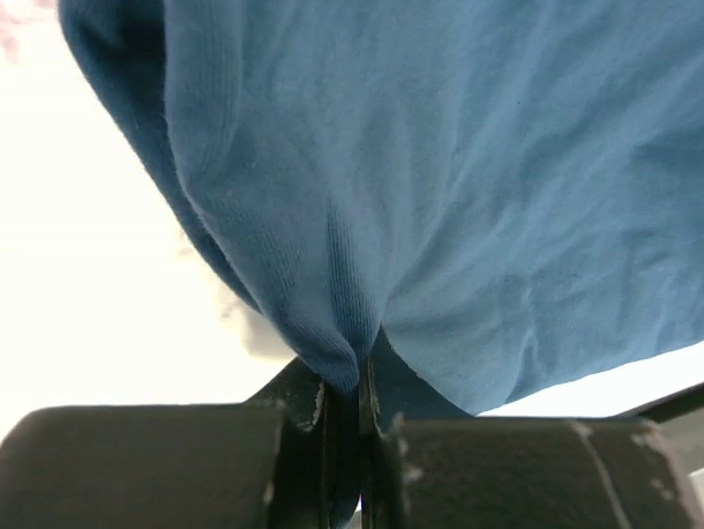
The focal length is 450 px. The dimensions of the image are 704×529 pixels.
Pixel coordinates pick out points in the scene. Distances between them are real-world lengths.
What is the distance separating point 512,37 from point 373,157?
6.2 cm

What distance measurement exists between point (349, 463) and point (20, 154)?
0.137 m

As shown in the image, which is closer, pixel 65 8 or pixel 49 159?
pixel 65 8

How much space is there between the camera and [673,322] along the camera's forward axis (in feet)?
0.790

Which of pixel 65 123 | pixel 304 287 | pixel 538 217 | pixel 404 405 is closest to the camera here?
pixel 404 405

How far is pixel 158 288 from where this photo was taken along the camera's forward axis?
0.596ft

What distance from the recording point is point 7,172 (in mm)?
144

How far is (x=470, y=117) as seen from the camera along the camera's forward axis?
0.518ft

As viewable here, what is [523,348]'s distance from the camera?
21.7cm

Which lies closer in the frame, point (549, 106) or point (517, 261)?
point (549, 106)

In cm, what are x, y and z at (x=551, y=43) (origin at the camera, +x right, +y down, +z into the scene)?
(6.9, -7.7, 15.5)

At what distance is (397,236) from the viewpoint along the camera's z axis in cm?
16.0

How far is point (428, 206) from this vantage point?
0.165 m

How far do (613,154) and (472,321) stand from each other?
92 mm

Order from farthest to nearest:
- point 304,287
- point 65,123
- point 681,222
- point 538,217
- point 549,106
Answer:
point 681,222, point 538,217, point 549,106, point 65,123, point 304,287

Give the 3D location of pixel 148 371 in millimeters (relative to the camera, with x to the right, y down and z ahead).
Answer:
(-92, 48, 205)

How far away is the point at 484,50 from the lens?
147 mm

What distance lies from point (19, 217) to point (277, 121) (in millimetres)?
98

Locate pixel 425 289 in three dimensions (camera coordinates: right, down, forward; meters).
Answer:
(0.030, 0.010, 0.184)

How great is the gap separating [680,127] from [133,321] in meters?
0.246

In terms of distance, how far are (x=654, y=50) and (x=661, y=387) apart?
0.874 feet

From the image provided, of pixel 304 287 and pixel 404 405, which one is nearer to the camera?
pixel 404 405

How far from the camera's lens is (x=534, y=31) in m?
0.151
